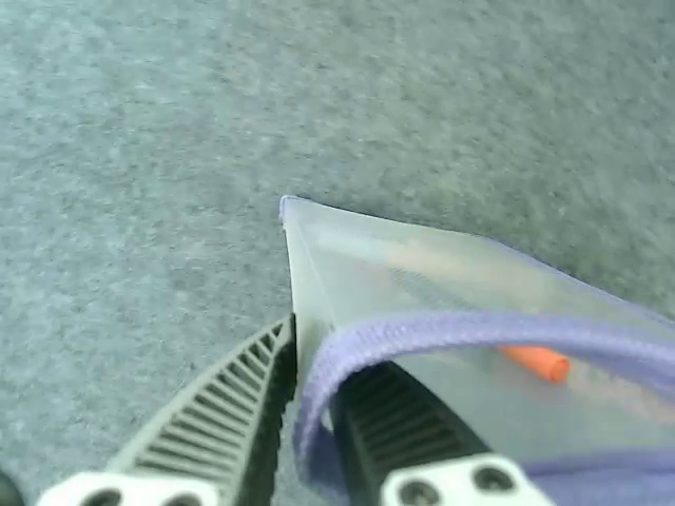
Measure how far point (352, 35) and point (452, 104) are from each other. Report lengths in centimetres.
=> 8.0 cm.
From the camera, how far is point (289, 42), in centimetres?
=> 31.1 cm.
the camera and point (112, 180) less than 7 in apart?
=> No.
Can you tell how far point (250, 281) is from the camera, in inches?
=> 11.4 in.
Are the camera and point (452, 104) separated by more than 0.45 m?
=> No.
